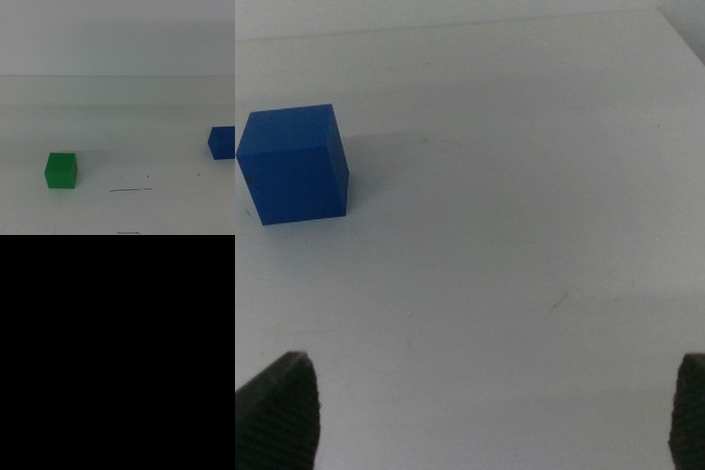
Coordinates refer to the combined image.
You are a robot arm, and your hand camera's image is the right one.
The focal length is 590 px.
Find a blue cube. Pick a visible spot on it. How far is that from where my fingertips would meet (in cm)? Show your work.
Where the fingertips would meet: pixel (499, 391), depth ≈ 11.9 cm
Blue cube: pixel (292, 162), depth ≈ 34.2 cm
Forward = object depth − fingertip depth = 34.2 − 11.9 = 22.3 cm
Right of the fingertips ≈ -10.7 cm
Down from the fingertips ≈ -7.3 cm
Total distance = √(forward² + right² + down²) = √(22.3² + (-10.7)² + (-7.3)²) = 25.8 cm
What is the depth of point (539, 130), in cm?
43.5
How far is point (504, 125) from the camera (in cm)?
44.3
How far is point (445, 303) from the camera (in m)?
0.309
